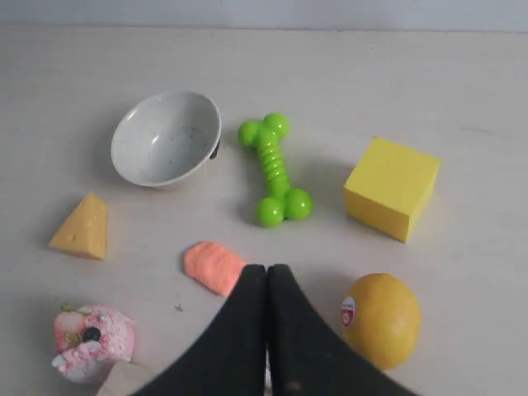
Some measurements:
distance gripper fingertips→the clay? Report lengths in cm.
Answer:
About 28.5 centimeters.
